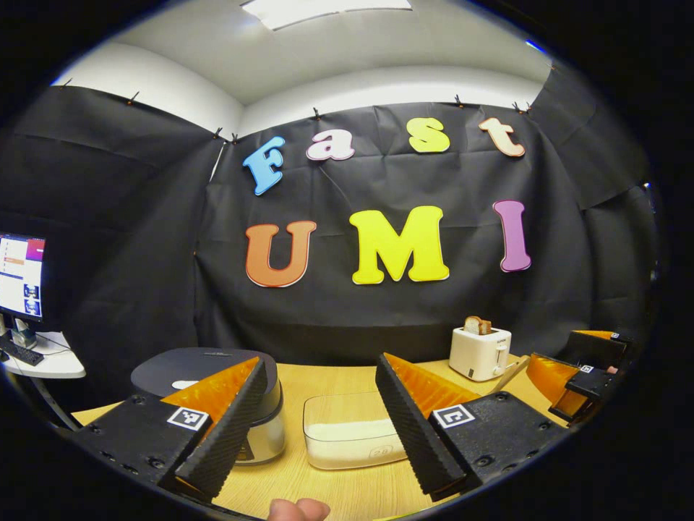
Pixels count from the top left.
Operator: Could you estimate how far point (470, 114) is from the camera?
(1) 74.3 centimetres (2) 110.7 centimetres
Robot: 1
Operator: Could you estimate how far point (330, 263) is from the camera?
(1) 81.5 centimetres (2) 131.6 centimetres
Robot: 1
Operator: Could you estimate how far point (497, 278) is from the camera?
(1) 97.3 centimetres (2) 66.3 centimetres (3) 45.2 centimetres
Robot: 2
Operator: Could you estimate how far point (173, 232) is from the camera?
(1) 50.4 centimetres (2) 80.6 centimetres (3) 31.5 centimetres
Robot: 2
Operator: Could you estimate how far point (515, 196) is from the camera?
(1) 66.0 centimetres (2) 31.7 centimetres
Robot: 1
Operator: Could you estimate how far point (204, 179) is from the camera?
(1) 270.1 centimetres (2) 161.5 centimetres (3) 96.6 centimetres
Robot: 3
